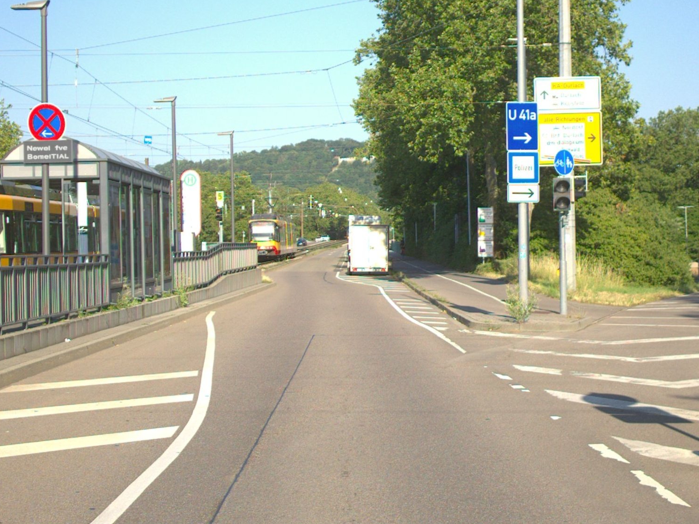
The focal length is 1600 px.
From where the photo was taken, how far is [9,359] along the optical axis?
61.5 ft

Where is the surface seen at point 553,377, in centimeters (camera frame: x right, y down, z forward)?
(262, 148, 2063)

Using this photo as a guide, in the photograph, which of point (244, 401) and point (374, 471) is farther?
point (244, 401)

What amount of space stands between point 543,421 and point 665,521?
5820 millimetres

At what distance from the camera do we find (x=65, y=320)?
22.7m

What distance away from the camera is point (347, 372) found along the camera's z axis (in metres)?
21.5

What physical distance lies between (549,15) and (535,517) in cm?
5204

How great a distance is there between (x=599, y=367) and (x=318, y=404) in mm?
6554

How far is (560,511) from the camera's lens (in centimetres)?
991

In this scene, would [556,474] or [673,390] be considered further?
[673,390]

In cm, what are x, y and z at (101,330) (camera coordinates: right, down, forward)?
(-381, 105, 2471)

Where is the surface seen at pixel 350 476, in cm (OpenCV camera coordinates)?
(1, 152, 1138)

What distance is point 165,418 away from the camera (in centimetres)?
1552

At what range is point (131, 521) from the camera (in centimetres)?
954

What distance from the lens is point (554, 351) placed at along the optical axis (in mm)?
26035

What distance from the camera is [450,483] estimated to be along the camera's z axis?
11.1 m

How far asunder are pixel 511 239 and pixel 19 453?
205 feet

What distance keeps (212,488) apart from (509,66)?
5027 cm

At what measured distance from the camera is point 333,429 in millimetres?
14551

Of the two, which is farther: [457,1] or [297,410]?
[457,1]

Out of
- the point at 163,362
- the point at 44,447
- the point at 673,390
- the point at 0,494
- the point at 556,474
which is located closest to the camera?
the point at 0,494

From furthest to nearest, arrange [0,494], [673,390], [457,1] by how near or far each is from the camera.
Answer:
[457,1]
[673,390]
[0,494]

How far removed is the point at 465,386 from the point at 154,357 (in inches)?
256
